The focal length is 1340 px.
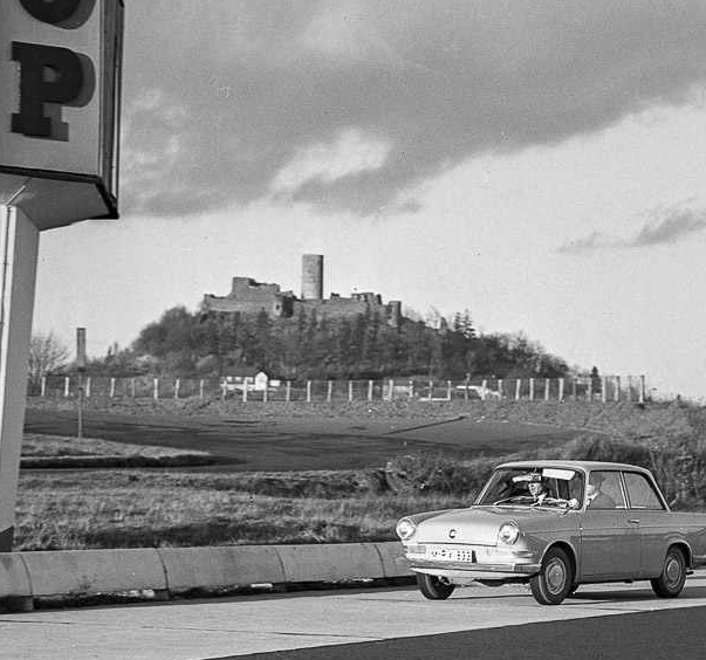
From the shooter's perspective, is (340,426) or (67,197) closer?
(67,197)

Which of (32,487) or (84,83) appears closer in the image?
(84,83)

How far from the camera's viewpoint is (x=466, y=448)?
40.4 metres

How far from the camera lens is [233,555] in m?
17.0

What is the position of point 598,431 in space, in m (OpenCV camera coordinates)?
(7.95, 3.27, 43.36)

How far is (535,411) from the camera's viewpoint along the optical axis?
144 feet

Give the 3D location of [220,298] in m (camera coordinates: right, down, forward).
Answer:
(-4.84, -1.13, 49.29)

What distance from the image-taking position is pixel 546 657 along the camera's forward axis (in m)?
10.5

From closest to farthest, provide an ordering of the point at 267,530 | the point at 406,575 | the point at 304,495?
1. the point at 406,575
2. the point at 267,530
3. the point at 304,495

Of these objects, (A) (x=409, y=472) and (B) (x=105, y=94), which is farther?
(A) (x=409, y=472)

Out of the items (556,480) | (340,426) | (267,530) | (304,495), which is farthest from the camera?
(340,426)

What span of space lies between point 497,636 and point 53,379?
87.3 feet

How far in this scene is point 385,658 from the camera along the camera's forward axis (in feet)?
34.0

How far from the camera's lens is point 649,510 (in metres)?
16.6

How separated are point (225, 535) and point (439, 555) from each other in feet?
44.7

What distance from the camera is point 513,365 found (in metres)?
48.8

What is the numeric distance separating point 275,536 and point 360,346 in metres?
19.8

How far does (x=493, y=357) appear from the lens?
49.2 metres

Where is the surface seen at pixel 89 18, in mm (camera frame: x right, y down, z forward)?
(-3177, -3761, 16336)

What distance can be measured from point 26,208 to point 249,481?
1801 centimetres

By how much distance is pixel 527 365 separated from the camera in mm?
49265

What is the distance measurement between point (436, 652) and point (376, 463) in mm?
26973

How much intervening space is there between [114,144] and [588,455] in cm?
2645
